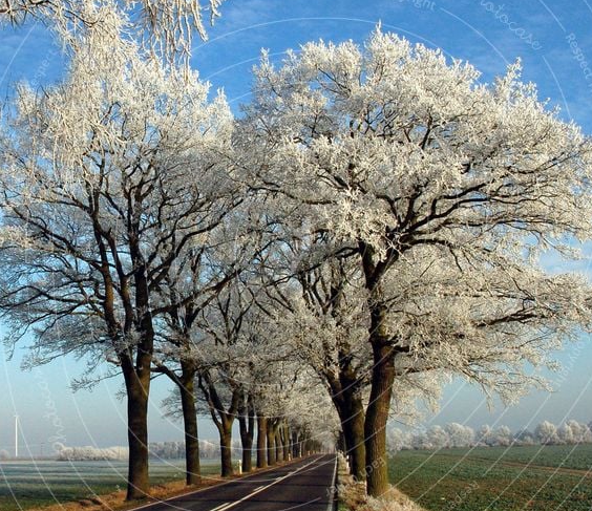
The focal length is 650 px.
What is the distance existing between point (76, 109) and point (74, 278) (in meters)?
15.0

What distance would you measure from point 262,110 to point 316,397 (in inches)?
928

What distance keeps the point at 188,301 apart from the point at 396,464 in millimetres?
37167

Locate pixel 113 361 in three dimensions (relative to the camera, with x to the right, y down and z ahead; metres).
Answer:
(-6.07, 3.53, 21.48)

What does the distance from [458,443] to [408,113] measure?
198 ft

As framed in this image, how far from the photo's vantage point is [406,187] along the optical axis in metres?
15.0

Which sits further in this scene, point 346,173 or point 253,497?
point 253,497

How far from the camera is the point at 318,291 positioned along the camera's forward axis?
26867mm

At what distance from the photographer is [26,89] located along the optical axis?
35.8 feet

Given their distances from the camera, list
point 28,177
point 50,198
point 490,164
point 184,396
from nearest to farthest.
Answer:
point 28,177 → point 490,164 → point 50,198 → point 184,396

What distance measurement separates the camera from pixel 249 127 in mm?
17529

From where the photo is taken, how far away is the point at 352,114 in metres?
16.8

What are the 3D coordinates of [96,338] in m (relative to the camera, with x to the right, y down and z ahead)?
(-6.70, 2.78, 21.64)

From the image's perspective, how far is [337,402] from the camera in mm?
23540

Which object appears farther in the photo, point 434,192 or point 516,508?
point 516,508

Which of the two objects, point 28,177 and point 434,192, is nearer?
point 28,177

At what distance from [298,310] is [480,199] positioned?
8.38m

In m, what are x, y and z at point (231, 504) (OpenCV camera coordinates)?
(-1.75, 6.73, 17.32)

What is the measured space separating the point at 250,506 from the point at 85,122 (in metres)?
12.0

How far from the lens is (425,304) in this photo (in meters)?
16.2

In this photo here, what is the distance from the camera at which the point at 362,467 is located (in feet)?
70.3

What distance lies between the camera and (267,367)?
2351 centimetres

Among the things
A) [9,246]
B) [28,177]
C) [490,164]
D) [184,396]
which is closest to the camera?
[28,177]
